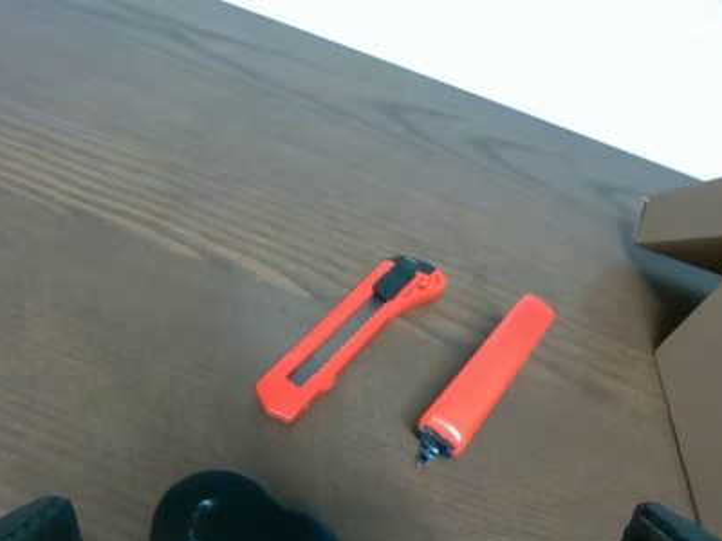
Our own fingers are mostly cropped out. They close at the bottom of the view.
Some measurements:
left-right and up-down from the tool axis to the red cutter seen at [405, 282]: right 0.032 meters / down 0.049 meters
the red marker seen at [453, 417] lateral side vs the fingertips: right
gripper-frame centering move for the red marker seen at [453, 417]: right 0.046 meters / down 0.075 meters
